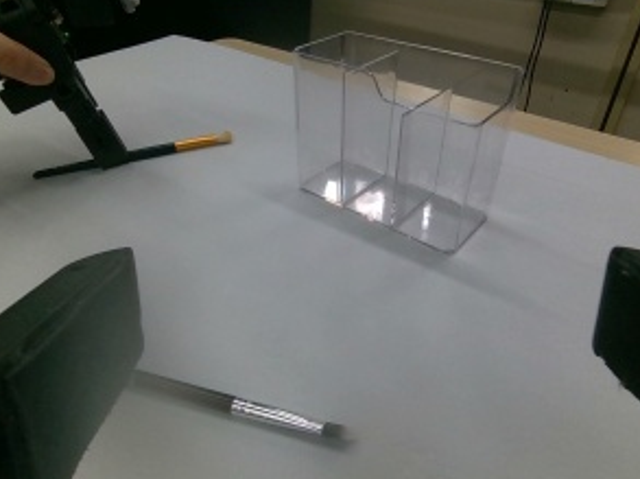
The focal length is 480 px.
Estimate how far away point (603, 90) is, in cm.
134.7
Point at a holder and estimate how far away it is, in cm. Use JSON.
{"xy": [365, 114], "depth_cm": 27.6}
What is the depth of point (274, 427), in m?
0.20
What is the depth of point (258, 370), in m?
0.22
